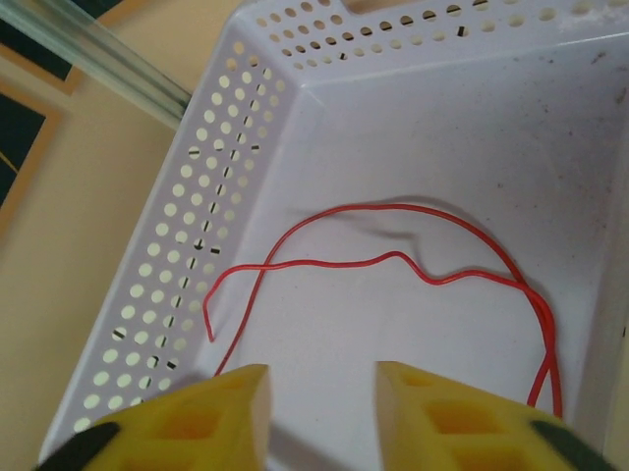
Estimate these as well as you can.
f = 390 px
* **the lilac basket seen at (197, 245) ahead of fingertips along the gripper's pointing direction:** 191 mm
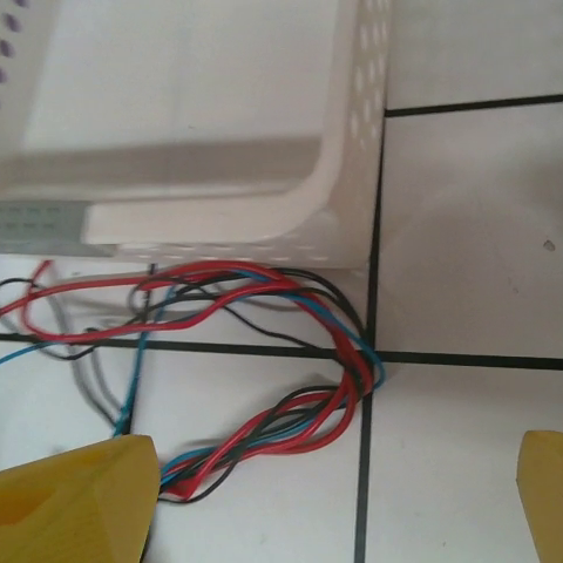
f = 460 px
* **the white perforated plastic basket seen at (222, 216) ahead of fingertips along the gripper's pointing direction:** 34 mm
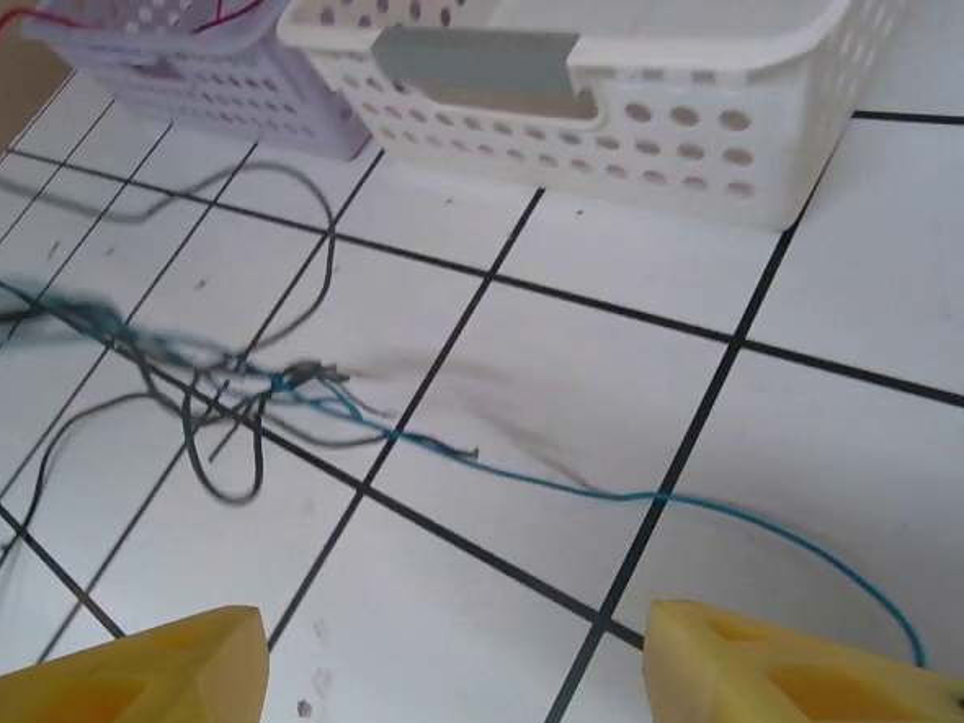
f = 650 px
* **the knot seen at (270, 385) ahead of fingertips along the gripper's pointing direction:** 194 mm
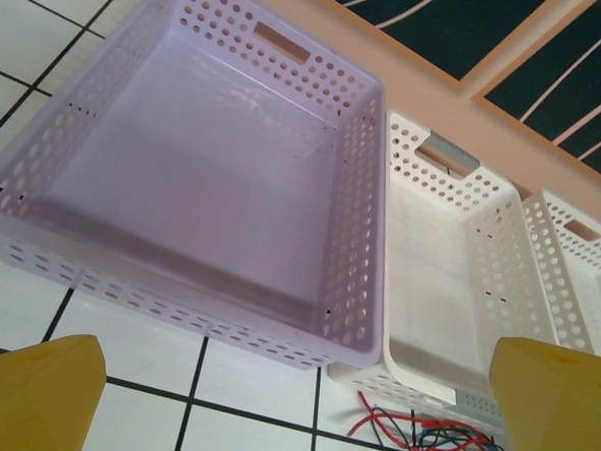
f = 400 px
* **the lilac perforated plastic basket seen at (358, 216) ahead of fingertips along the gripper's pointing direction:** 259 mm
